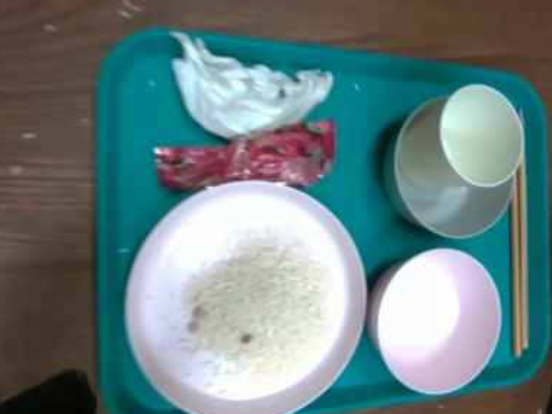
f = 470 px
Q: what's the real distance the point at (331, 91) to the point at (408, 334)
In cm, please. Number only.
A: 22.5
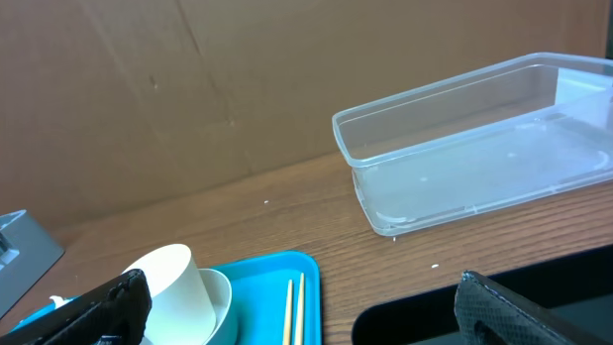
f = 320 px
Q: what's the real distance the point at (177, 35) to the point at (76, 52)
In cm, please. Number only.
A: 18.5
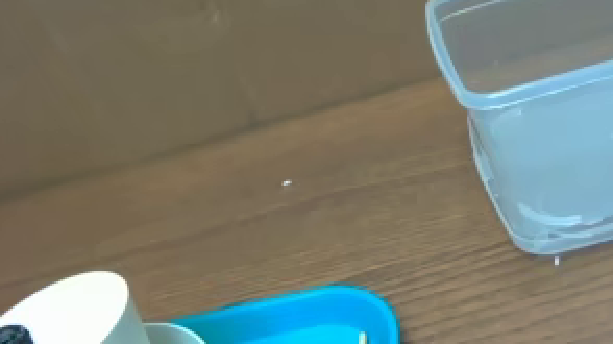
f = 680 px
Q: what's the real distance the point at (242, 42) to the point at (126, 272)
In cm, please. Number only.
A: 23.0
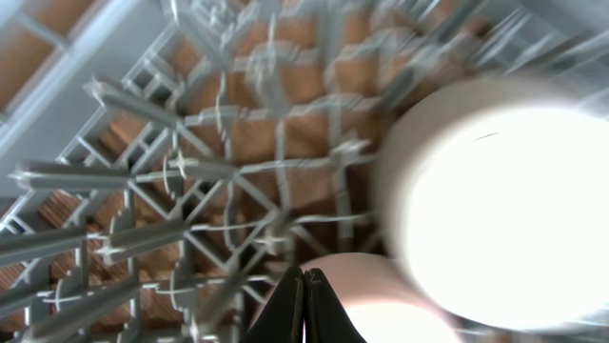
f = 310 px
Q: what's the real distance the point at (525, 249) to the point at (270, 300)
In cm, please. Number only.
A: 10.7
